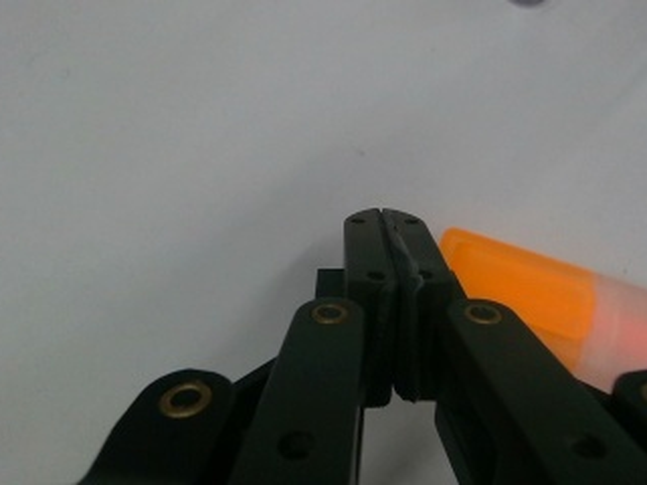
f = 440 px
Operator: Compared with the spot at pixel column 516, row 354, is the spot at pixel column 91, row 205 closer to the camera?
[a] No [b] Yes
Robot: [a]
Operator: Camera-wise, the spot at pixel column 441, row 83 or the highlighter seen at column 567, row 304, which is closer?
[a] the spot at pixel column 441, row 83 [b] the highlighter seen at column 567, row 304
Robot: [b]
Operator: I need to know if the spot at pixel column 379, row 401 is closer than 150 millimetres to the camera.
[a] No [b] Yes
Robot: [b]
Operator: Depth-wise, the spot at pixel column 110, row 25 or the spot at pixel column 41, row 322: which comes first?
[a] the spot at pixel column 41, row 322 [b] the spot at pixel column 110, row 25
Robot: [a]
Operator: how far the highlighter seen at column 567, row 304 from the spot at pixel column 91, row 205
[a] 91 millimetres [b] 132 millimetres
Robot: [b]
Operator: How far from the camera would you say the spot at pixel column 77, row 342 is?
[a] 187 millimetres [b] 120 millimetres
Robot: [b]
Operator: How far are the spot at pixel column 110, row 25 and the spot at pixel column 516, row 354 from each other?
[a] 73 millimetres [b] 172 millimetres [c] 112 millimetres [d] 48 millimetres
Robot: [b]
